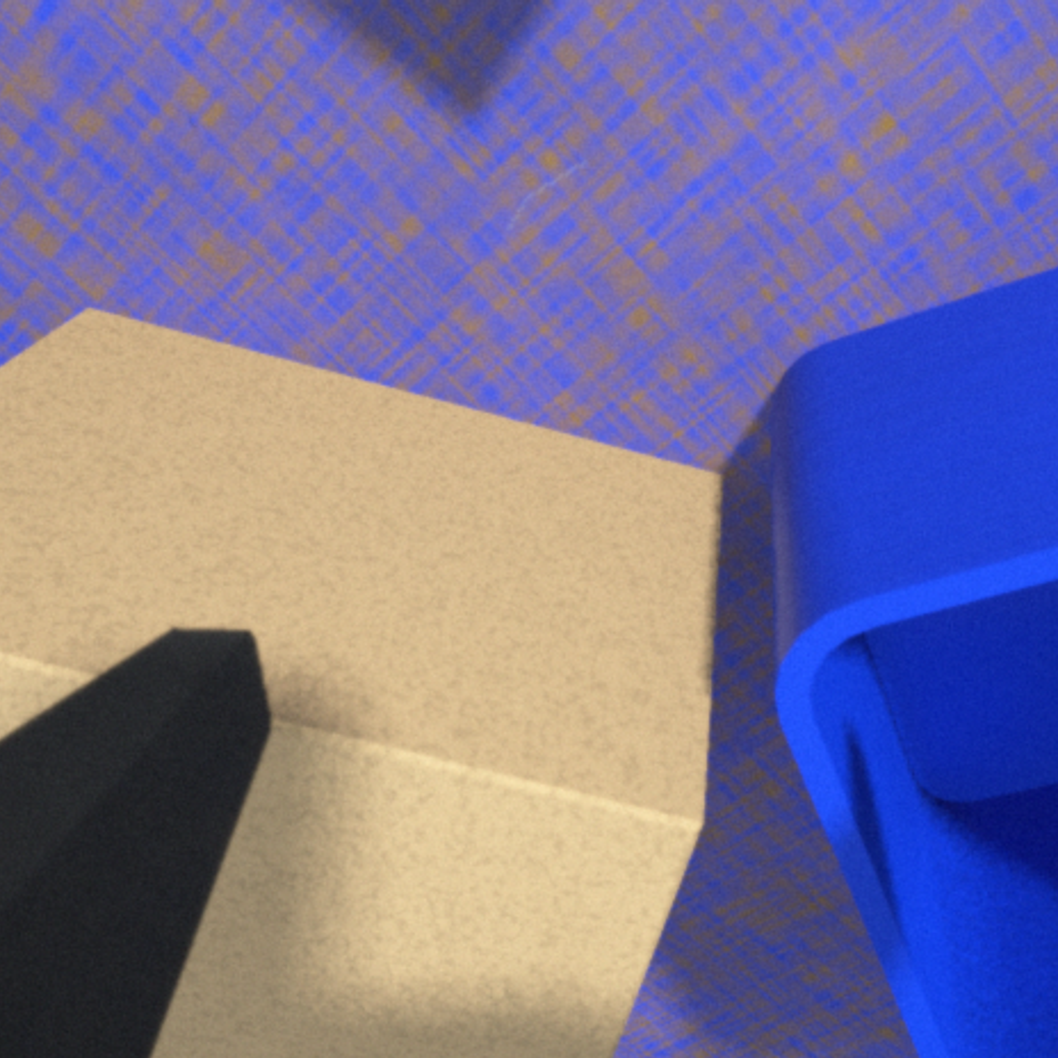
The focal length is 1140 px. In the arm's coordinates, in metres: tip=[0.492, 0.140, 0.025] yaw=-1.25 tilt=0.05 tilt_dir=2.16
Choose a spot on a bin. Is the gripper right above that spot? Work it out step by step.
Bin: pixel (1056, 692)
Where the gripper would land: (739, 300)
Offset right in the image ≈ 0.068 m
Offset up in the image ≈ -0.078 m
Image right, in the arm's axes = (cos(yaw), sin(yaw)) = (cos(-1.25), sin(-1.25)) = (0.315, -0.949)
Image up, in the arm's axes = (-sin(yaw), cos(yaw)) = (0.949, 0.315)
Move = offset right · image right + offset up · image up = 0.068 · (0.315, -0.949) + (-0.078) · (0.949, 0.315) = (-0.053, -0.089) m
Goal = tip + move = (0.492, 0.140) + (-0.053, -0.089) = (0.439, 0.051) m
Distance to move = √((-0.053)² + (-0.089)²) = 0.104 m
Lined up (within 0.02 m)? 0.104 ≥ 0.02, so no
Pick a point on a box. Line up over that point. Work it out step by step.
Box: pixel (404, 680)
Where the gripper would land: (739, 300)
Offset right in the image ≈ -0.040 m
Offset up in the image ≈ -0.023 m
Image right, in the arm's axes = (cos(yaw), sin(yaw)) = (cos(-1.25), sin(-1.25)) = (0.315, -0.949)
Image up, in the arm's axes = (-sin(yaw), cos(yaw)) = (0.949, 0.315)
Move = offset right · image right + offset up · image up = -0.040 · (0.315, -0.949) + (-0.023) · (0.949, 0.315) = (-0.034, 0.031) m
Goal = tip + move = (0.492, 0.140) + (-0.034, 0.031) = (0.458, 0.171) m
Distance to move = √((-0.034)² + 0.031²) = 0.046 m
Lined up to begin with (within 0.02 m)? 0.046 ≥ 0.02, so no
